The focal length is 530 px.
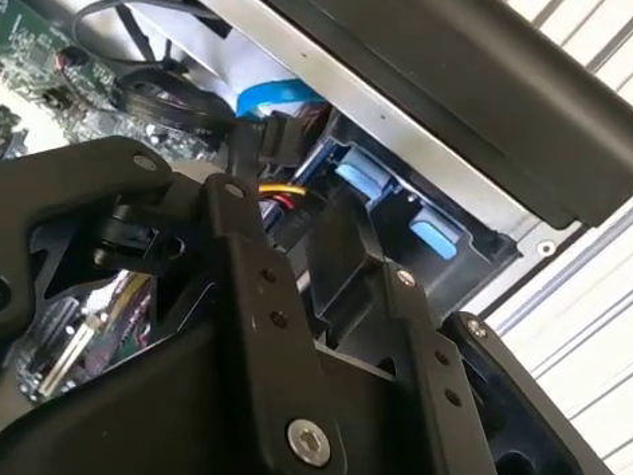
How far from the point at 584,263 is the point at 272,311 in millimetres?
319

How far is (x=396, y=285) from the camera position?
0.399 feet

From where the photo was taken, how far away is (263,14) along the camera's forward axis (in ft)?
0.472

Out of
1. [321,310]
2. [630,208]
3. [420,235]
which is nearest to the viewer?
[321,310]

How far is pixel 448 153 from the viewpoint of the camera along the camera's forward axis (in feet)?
0.502

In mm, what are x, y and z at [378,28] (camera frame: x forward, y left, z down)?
(141, -17, -56)

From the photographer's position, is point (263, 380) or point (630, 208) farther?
point (630, 208)

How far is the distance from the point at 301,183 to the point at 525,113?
70mm

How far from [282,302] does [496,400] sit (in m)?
0.049

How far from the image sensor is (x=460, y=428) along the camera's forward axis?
82 millimetres

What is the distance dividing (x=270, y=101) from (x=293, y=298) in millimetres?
95

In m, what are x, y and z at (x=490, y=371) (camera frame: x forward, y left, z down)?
(0.108, -0.034, 0.026)

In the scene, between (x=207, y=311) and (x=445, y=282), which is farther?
(x=445, y=282)

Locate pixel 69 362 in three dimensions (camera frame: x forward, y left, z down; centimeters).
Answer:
(38.9, 18.6, 9.4)

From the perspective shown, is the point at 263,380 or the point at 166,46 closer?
the point at 263,380

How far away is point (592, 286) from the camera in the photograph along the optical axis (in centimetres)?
35.5

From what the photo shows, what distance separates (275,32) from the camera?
145 millimetres

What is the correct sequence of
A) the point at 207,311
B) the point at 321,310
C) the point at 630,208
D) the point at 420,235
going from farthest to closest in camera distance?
1. the point at 630,208
2. the point at 420,235
3. the point at 321,310
4. the point at 207,311

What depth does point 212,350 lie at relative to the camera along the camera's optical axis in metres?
0.079

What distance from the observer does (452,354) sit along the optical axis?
0.100 meters

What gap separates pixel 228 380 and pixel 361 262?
0.061 m

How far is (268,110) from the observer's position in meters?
0.171
